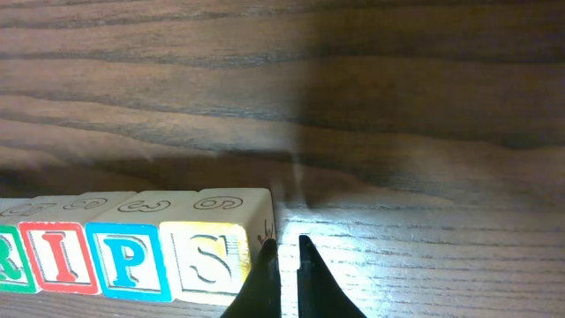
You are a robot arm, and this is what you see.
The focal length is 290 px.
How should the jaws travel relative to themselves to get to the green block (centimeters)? To get to the green block: 10.4cm to the left, 1.8cm down and 1.0cm forward.
